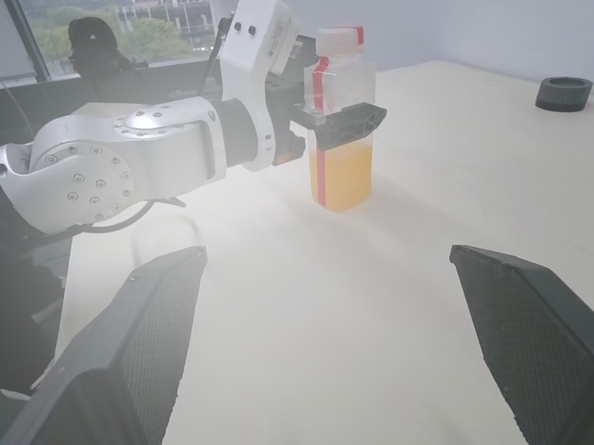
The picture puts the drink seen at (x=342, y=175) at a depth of 0.35 metres.
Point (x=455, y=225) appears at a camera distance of 0.33 metres.
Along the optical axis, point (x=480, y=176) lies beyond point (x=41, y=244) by 0.16 metres.
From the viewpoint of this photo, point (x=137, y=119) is 0.24 metres away.
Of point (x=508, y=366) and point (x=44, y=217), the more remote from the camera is point (x=44, y=217).
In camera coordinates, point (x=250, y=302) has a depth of 0.27 metres.
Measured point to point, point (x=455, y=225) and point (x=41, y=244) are 0.33 metres apart.
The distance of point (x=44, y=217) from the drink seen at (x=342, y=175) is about 0.24 metres.
